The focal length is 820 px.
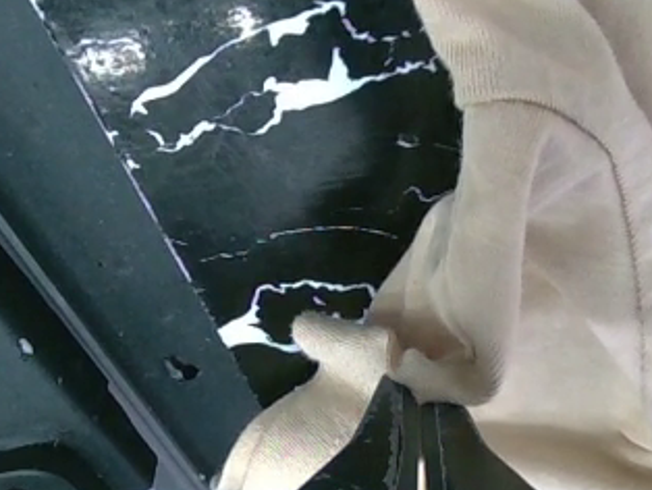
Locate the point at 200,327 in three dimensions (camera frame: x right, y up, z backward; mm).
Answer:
(-32, -22, -218)

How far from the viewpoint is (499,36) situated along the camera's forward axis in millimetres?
126

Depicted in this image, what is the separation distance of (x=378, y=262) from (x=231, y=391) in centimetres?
8.1

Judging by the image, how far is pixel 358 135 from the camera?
0.15m

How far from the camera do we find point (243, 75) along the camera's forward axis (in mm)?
146

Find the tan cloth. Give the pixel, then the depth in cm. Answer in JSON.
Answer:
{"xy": [453, 339], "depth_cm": 14.4}

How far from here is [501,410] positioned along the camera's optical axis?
19.2 centimetres

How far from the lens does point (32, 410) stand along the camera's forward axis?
0.21 metres

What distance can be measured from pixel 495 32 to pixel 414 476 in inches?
2.71

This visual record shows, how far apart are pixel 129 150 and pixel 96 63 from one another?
18 mm

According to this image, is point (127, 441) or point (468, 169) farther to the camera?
point (127, 441)

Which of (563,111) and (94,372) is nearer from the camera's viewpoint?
(563,111)

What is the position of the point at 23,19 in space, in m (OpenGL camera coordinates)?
(-0.054, 0.040, -0.156)

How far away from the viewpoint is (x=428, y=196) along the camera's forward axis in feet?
0.54

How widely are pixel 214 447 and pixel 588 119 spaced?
170 millimetres

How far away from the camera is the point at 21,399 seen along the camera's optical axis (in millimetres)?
211

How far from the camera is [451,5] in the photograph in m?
0.12

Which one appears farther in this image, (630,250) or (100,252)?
(100,252)
